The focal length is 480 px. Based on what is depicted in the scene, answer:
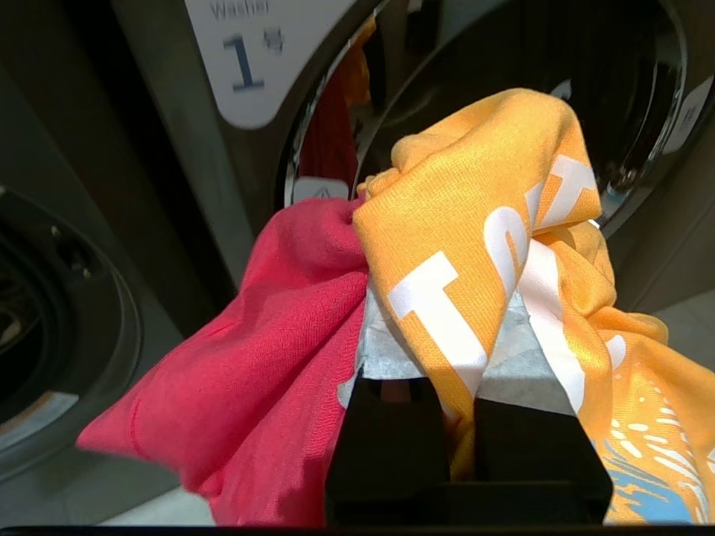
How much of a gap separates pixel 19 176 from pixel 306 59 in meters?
0.216

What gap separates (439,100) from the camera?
15.08 inches

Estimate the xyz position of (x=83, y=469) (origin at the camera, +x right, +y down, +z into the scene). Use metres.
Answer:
(-0.342, 0.252, 0.630)

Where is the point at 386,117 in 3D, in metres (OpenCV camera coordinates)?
(0.023, -0.118, 0.379)

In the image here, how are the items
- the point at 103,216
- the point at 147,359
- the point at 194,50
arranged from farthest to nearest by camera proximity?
the point at 147,359
the point at 103,216
the point at 194,50

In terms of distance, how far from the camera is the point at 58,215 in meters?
0.388

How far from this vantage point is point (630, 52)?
424 millimetres

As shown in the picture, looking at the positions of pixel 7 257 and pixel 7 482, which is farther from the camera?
pixel 7 482

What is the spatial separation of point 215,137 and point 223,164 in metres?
0.025

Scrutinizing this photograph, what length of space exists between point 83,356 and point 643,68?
0.646 meters

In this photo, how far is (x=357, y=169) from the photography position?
410 millimetres

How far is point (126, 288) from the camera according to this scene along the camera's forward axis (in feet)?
1.541

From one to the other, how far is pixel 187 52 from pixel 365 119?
5.15 inches

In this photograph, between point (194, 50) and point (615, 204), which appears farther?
point (615, 204)

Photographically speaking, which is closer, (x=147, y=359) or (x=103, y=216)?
(x=103, y=216)

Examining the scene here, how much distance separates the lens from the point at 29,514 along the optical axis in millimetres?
662

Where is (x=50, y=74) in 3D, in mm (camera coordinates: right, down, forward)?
(-196, -124, 325)

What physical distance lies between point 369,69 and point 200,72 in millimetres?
113

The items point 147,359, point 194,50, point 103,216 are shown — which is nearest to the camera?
point 194,50

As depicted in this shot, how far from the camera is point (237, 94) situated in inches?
13.13

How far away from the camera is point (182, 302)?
51.5cm

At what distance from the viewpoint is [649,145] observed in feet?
1.745

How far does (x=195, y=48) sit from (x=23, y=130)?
0.130m
